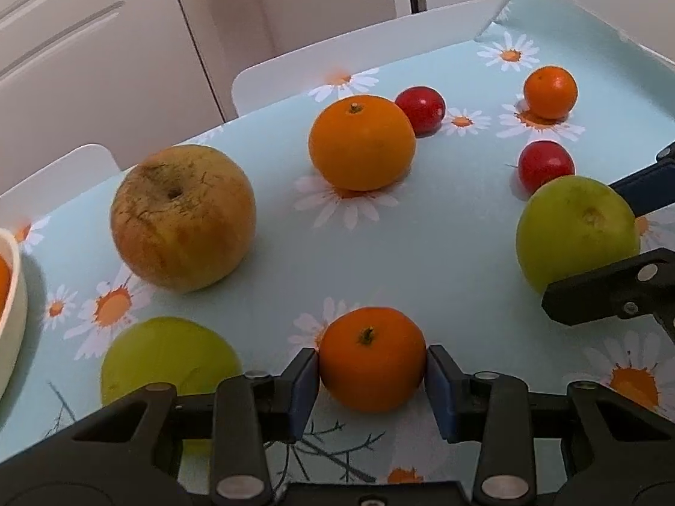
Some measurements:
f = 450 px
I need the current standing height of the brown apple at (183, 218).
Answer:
approx. 6.1 cm
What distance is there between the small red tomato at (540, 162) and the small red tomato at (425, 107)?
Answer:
approx. 8.6 cm
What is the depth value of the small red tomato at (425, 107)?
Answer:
approx. 26.5 cm
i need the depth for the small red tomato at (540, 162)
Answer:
approx. 21.3 cm
